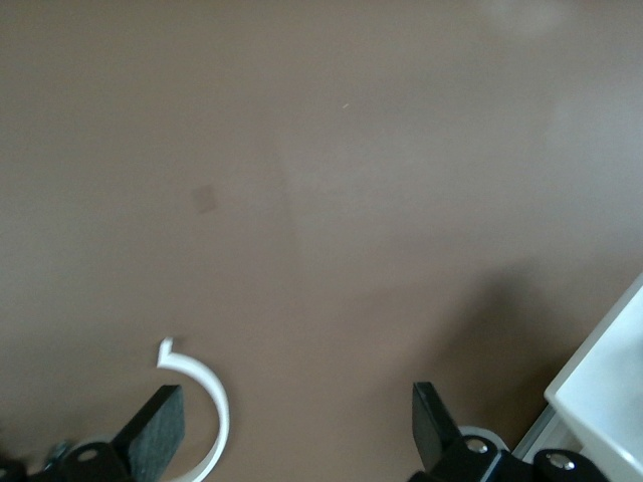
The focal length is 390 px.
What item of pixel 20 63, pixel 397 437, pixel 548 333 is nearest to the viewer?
pixel 20 63

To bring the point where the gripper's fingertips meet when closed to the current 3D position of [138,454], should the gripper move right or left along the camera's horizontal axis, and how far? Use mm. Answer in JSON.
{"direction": "left", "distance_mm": 45}

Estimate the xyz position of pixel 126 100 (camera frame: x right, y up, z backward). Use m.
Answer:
(-0.225, 0.164, -0.437)

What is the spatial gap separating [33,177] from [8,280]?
4.43 inches

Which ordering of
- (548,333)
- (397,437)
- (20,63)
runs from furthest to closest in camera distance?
(548,333), (397,437), (20,63)

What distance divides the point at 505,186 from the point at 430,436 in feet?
1.745

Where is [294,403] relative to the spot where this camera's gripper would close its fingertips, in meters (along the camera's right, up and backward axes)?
(-0.027, -0.137, -0.325)

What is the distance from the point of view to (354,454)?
20.09 inches

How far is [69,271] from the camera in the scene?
0.422 metres

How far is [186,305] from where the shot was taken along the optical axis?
45.5cm

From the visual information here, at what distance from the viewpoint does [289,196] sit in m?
0.489

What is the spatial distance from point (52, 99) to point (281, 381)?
41.2 centimetres

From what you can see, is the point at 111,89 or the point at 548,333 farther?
the point at 548,333

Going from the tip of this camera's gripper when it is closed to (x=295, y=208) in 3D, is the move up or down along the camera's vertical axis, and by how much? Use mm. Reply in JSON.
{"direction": "up", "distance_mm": 109}

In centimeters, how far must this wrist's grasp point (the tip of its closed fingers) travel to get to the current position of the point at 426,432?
5.6

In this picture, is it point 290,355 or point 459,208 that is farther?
point 459,208

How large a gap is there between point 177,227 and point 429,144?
351mm

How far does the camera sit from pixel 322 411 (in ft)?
1.636

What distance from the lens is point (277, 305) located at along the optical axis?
0.484 metres

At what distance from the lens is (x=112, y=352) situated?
1.421ft

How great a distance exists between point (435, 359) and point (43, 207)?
516 millimetres

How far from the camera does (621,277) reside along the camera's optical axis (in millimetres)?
637

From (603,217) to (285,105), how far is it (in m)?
0.536

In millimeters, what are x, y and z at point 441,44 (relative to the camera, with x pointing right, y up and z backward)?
(166, 285, -548)

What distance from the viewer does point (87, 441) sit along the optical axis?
42.6 cm

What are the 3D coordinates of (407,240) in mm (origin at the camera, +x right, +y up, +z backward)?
(113, 7, -532)
